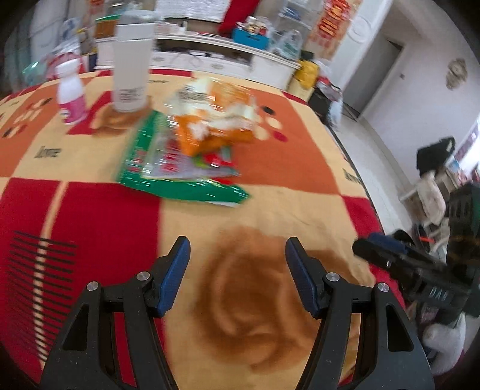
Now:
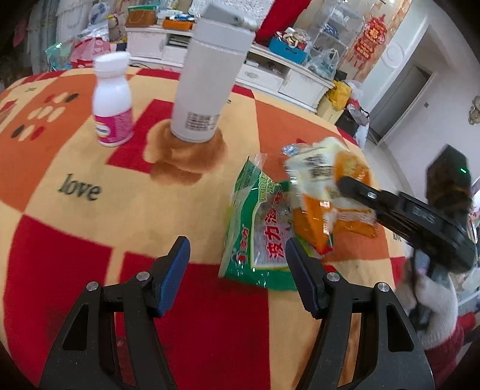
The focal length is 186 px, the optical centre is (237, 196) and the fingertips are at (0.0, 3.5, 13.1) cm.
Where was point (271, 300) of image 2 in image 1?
[164, 206]
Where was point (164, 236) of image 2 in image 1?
[95, 168]
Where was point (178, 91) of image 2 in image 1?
[112, 77]
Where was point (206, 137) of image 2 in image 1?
[137, 106]
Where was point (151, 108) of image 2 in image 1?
[103, 97]
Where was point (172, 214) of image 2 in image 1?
[102, 155]
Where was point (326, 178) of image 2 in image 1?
[194, 101]
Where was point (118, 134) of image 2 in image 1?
[75, 115]
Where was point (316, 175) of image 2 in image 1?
[183, 99]
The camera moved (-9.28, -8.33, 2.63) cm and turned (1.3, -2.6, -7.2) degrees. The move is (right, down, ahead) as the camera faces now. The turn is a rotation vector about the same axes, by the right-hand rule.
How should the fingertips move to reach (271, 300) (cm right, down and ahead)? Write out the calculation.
Match in image 1: (164, 206)
Lens distortion: too large to triangulate
Depth ≈ 14.5 cm
Right of the camera ≈ 3.0 cm
Down from the camera ≈ 9.3 cm
From the fingertips = (right, down, depth) - fingertips = (3.0, 9.3, 14.5) - (0.0, 3.5, 13.1) = (3.0, 5.8, 1.4) cm
Between the fingers? no
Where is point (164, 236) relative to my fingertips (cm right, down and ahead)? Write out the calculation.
Match in image 1: (95, 168)
Lens distortion: too large to triangulate
Depth ≈ 14.8 cm
Right of the camera ≈ -6.2 cm
Down from the camera ≈ 3.5 cm
From the fingertips = (right, down, depth) - fingertips = (-6.2, 3.5, 14.8) - (0.0, 3.5, 13.1) = (-6.2, 0.0, 1.7) cm
Between the fingers? no
